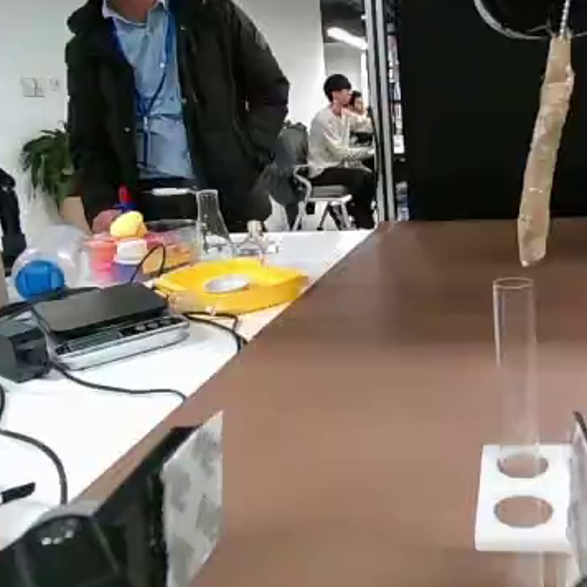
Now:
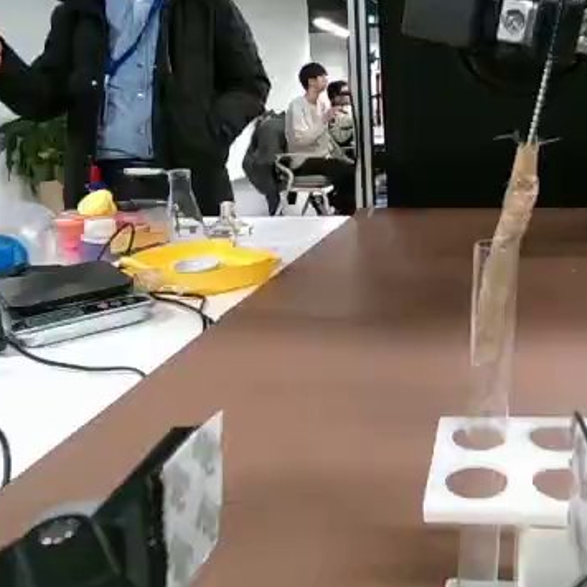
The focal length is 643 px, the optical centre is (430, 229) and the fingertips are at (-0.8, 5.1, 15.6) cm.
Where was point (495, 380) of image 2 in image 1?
[525, 399]
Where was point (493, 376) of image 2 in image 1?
[524, 396]
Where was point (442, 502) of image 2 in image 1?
[491, 530]
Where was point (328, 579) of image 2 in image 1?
out of view
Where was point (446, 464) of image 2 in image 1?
[492, 493]
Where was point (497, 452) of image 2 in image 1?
[540, 481]
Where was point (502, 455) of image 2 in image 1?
[545, 484]
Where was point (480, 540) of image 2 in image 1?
[524, 562]
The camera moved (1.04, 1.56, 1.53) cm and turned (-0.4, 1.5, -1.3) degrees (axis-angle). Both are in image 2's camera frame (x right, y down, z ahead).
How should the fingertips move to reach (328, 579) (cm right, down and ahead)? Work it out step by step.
Same point in image 1: out of view, so can't triangulate
Estimated depth ≈ 32.1 cm
Right of the camera ≈ -5.1 cm
Down from the camera ≈ 17.7 cm
Offset = (right, down, depth) − fingertips = (-5.1, 17.7, 32.1) − (-0.8, 5.1, 15.6) = (-4.3, 12.6, 16.5) cm
Between the fingers? no
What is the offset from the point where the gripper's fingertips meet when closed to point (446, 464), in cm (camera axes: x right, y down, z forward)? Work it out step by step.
Same point in image 1: (492, 493)
Lens distortion: small
With the camera's turn undone = (492, 493) rotated by (0.4, -1.5, 1.3) degrees = (469, 488)
Disparity in y = 488 − 464 = 24 px
Pixels from centre = 488 − 229 = 259 px
Depth = (focal length × move down − pixels from centre × move ahead) / disparity = (643 × 1.56 − 259 × 1.53) / 24 = (1003.08 − 396.27) / 24 = 606.81 / 24 = 25.3 cm
Right of the camera = (x − centre x) × depth / focal length = (446 − 430) × 25.3 / 643 = 0.6 cm
Down from the camera = (y − centre y) × depth / focal length = (464 − 229) × 25.3 / 643 = 9.2 cm
Offset = (right, down, depth) − fingertips = (0.6, 9.2, 25.3) − (-0.8, 5.1, 15.6) = (1.4, 4.1, 9.7) cm
Between the fingers? no
